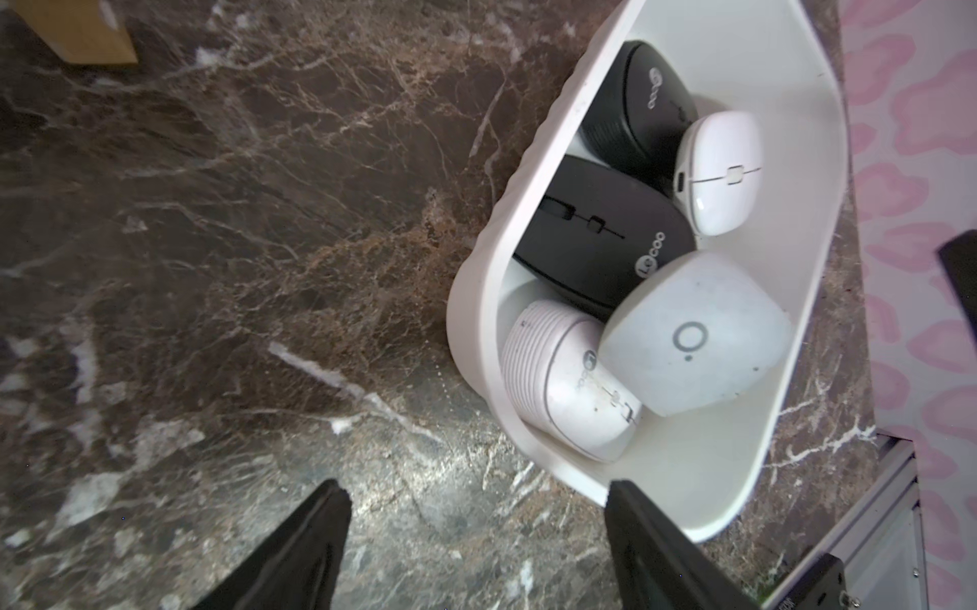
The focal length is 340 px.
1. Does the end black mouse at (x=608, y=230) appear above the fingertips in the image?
Yes.
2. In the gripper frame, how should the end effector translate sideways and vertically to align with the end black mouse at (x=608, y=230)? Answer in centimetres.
Right 6 centimetres; up 5 centimetres.
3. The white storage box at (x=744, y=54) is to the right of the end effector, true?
Yes.
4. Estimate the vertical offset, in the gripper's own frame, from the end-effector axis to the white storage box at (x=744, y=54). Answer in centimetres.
Up 12 centimetres.
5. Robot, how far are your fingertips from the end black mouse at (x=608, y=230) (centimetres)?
12 centimetres.
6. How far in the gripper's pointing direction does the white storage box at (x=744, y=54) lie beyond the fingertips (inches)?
6 inches.
